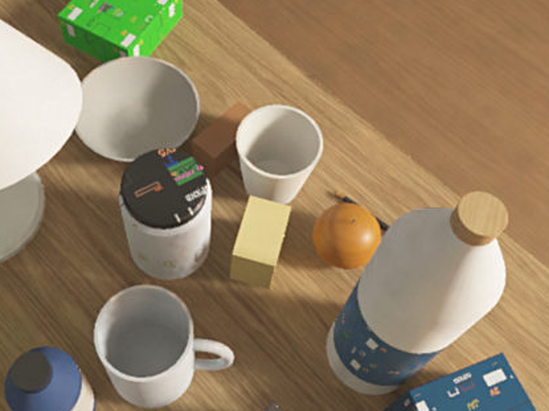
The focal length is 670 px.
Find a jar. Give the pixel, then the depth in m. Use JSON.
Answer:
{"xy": [166, 213], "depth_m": 0.592}

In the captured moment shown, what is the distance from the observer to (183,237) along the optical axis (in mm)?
616

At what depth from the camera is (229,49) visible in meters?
0.857

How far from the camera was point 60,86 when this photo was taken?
0.399m

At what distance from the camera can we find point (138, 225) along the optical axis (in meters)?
0.603

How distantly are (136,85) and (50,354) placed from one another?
1.215ft

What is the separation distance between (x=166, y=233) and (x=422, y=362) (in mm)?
245

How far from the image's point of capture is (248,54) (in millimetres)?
855

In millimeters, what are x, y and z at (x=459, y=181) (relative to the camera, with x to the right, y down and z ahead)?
(500, -65, 1875)

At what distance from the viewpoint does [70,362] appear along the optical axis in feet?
1.822

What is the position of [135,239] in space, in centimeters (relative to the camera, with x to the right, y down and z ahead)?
(-13.2, 3.3, 63.4)

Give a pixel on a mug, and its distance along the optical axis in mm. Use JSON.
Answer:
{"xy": [151, 345], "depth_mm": 670}

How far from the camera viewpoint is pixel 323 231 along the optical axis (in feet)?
2.273

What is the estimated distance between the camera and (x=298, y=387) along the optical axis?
2.200ft

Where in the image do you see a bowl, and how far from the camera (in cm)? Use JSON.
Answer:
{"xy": [136, 107], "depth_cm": 79.8}

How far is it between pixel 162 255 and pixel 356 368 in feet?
0.682

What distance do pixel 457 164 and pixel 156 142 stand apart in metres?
1.291
